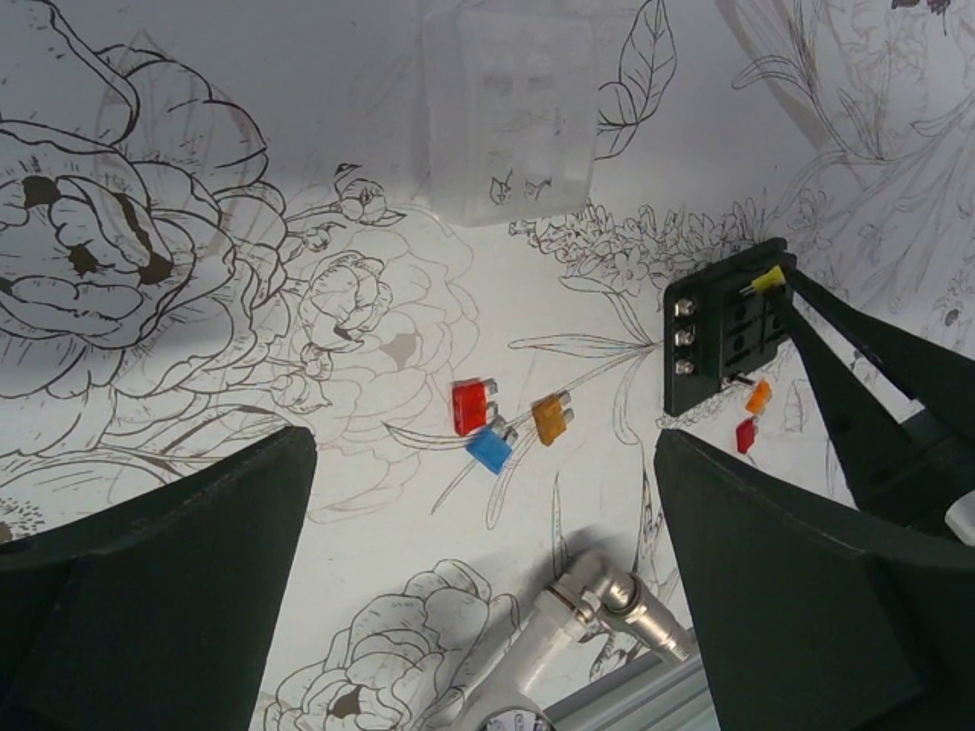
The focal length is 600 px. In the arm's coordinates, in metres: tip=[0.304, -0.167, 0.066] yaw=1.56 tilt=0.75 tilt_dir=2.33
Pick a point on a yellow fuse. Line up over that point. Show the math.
Yellow fuse: at (550, 411)
Where the gripper would land: (365, 363)
Gap right in the image ≈ 0.078 m
Gap up in the image ≈ -0.039 m
Image right, in the arm's axes = (cos(yaw), sin(yaw)) = (cos(1.56), sin(1.56)) = (0.011, 1.000)
Image up, in the arm's axes = (-sin(yaw), cos(yaw)) = (-1.000, 0.011)
Move = gap right × image right + gap up × image up = 0.078 × (0.011, 1.000) + (-0.039) × (-1.000, 0.011) = (0.040, 0.078) m
Goal = tip + move = (0.304, -0.167) + (0.040, 0.078) = (0.344, -0.089) m
Distance to move = √(0.040² + 0.078²) = 0.088 m
Already lined up (within 0.02 m)? 0.088 ≥ 0.02, so no
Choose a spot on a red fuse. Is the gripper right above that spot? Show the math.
Red fuse: at (473, 407)
Where the gripper would land: (365, 363)
Gap right in the image ≈ 0.040 m
Gap up in the image ≈ -0.026 m
Image right, in the arm's axes = (cos(yaw), sin(yaw)) = (cos(1.56), sin(1.56)) = (0.011, 1.000)
Image up, in the arm's axes = (-sin(yaw), cos(yaw)) = (-1.000, 0.011)
Move = gap right × image right + gap up × image up = 0.040 × (0.011, 1.000) + (-0.026) × (-1.000, 0.011) = (0.026, 0.040) m
Goal = tip + move = (0.304, -0.167) + (0.026, 0.040) = (0.330, -0.127) m
Distance to move = √(0.026² + 0.040²) = 0.048 m
Lined up (within 0.02 m)? 0.048 ≥ 0.02, so no
